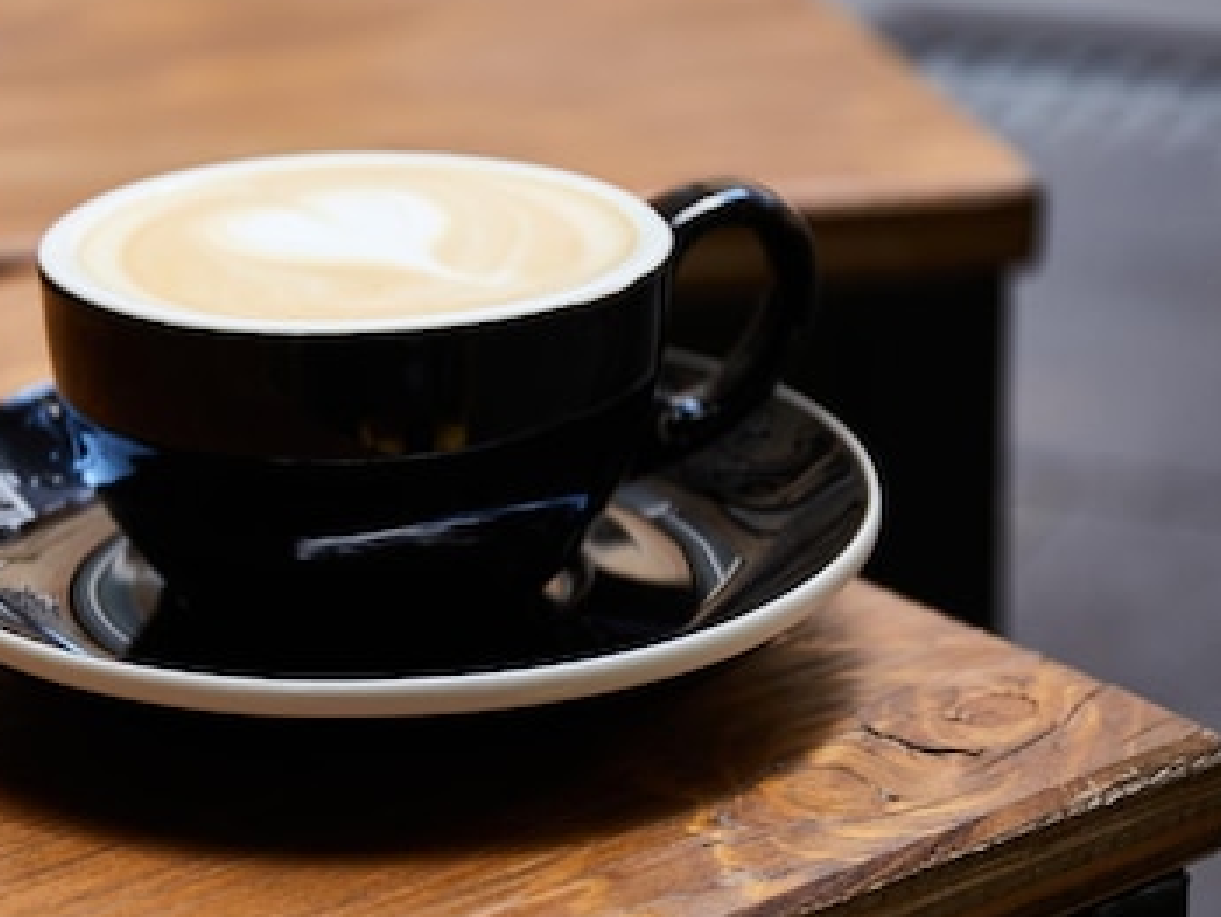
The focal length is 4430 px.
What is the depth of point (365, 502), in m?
0.651
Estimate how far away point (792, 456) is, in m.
0.707
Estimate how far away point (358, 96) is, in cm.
109.4
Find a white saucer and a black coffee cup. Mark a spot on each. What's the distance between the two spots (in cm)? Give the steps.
White saucer: at (589, 635), depth ~ 67.0 cm
Black coffee cup: at (390, 369), depth ~ 64.0 cm
Difference in the image plane ~ 5.0 cm
Depth difference = 67.0 - 64.0 = 3.0 cm
Straight-line distance = sqrt(difference in the image plane**2 + depth difference**2) = sqrt(5.0**2 + 3.0**2) = 5.8 cm
